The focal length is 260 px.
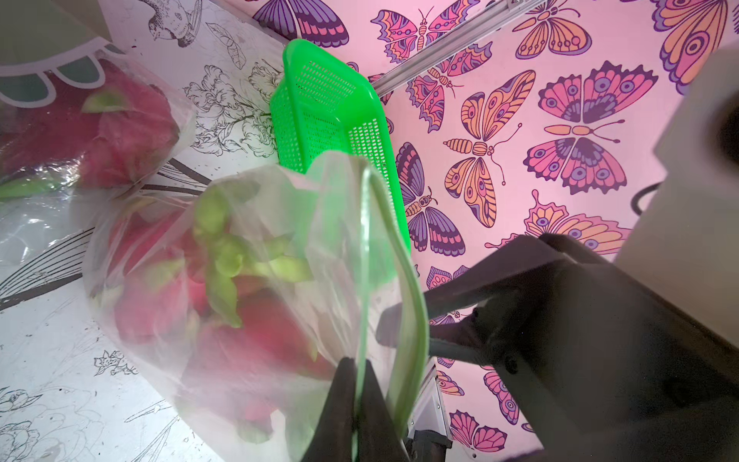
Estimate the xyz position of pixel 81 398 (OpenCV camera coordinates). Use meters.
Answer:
(-0.236, 0.138, 0.220)

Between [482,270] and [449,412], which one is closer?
[482,270]

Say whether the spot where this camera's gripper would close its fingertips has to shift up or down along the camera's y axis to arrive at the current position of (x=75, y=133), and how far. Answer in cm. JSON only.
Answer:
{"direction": "up", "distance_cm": 11.2}

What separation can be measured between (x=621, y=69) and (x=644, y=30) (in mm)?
61

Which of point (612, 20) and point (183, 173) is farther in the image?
point (612, 20)

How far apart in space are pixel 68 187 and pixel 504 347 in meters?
0.304

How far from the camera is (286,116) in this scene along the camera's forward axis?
39.0 centimetres

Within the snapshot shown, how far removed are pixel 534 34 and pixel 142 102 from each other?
2.356 ft

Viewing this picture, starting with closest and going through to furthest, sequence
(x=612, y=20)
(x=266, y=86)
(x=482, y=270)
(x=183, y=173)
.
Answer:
1. (x=482, y=270)
2. (x=183, y=173)
3. (x=266, y=86)
4. (x=612, y=20)

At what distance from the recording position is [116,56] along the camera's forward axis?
0.196 meters

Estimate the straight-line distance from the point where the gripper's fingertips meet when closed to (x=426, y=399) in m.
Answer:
0.698

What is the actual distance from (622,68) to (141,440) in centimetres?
87.5

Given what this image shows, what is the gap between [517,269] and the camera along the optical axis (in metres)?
0.107

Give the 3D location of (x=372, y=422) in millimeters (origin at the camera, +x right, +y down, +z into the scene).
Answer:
(4, 46, 65)

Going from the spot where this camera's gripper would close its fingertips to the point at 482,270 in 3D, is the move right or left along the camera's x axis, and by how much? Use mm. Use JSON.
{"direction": "right", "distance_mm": 52}

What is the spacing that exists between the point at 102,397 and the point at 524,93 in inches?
31.81

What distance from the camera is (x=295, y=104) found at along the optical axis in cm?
35.2

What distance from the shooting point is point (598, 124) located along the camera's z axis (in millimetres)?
507

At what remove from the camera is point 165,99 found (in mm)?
232

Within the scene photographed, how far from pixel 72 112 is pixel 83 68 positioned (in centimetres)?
3.0

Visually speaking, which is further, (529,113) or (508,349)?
(529,113)

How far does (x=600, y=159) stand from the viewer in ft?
1.666

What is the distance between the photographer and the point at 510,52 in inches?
23.01

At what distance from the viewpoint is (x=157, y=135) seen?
232mm

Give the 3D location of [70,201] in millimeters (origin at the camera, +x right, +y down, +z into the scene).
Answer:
(-214, -17, 193)

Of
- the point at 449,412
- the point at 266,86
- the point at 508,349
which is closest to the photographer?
the point at 508,349

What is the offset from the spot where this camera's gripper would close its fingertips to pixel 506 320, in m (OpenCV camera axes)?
(0.068, -0.010, 0.023)
